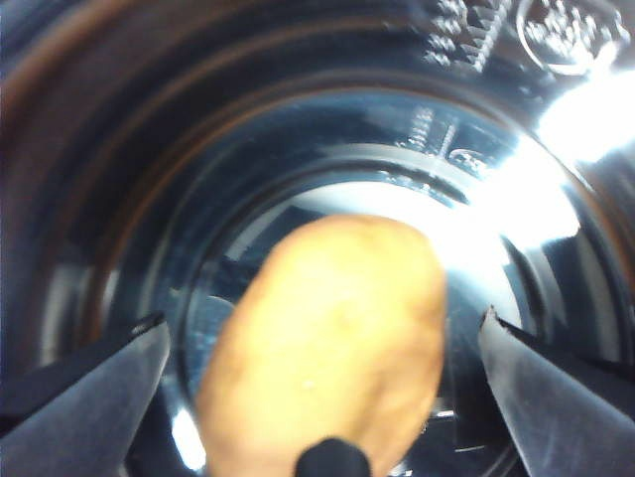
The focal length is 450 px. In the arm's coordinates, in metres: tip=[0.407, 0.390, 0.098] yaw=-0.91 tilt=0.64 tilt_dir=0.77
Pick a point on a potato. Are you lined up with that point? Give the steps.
Potato: at (329, 348)
Going straight down, the gripper lands at: (324, 323)
Offset right in the picture ≈ 0.003 m
Offset up in the picture ≈ -0.007 m
Picture right, in the arm's axes = (cos(yaw), sin(yaw)) = (cos(-0.91), sin(-0.91)) = (0.614, -0.790)
Picture up, in the arm's axes = (-sin(yaw), cos(yaw)) = (0.790, 0.614)
Move = offset right × picture right + offset up × picture up = 0.003 × (0.614, -0.790) + (-0.007) × (0.790, 0.614) = (-0.004, -0.007) m
Target = tip + move = (0.407, 0.390) + (-0.004, -0.007) = (0.403, 0.383) m
Distance to move = √((-0.004)² + (-0.007)²) = 0.008 m
Lined up (within 0.02 m)? 0.008 < 0.02, so yes
